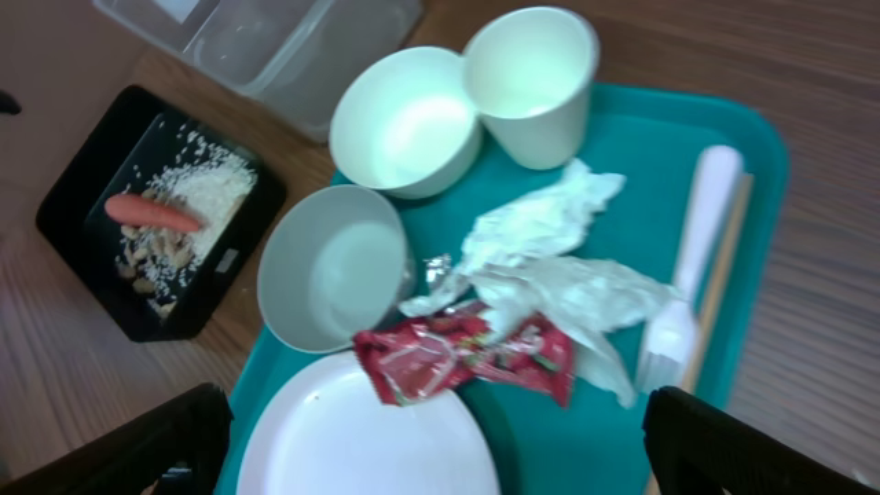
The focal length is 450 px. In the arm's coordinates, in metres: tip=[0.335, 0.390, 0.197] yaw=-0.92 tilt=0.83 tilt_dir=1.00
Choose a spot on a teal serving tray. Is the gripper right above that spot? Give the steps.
Teal serving tray: at (567, 451)
Where the gripper would land: (549, 404)
Offset right in the image ≈ 0.008 m
Offset up in the image ≈ -0.026 m
Image right, in the arm's axes = (cos(yaw), sin(yaw)) = (cos(-0.92), sin(-0.92)) = (0.606, -0.796)
Image up, in the arm's axes = (-sin(yaw), cos(yaw)) = (0.796, 0.606)
Move = offset right * image right + offset up * image up = 0.008 * (0.606, -0.796) + (-0.026) * (0.796, 0.606) = (-0.016, -0.022) m
New position = tip + move = (0.335, 0.390) + (-0.016, -0.022) = (0.319, 0.368) m
Length of the move = sqrt((-0.016)^2 + (-0.022)^2) = 0.027 m
Lined up (within 0.02 m)? 0.027 >= 0.02, so no
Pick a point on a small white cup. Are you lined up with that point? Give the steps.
Small white cup: at (532, 50)
Where the gripper would land: (549, 404)
Offset right in the image ≈ 0.013 m (measured parallel to the ground, though from here the point appears left of the landing spot)
Offset up in the image ≈ 0.204 m
Image right, in the arm's axes = (cos(yaw), sin(yaw)) = (cos(-0.92), sin(-0.92)) = (0.606, -0.796)
Image up, in the arm's axes = (-sin(yaw), cos(yaw)) = (0.796, 0.606)
Move = offset right * image right + offset up * image up = 0.013 * (0.606, -0.796) + 0.204 * (0.796, 0.606) = (0.170, 0.113) m
New position = tip + move = (0.335, 0.390) + (0.170, 0.113) = (0.505, 0.503) m
Length of the move = sqrt(0.170^2 + 0.113^2) = 0.204 m
Lined up (within 0.02 m)? 0.204 >= 0.02, so no
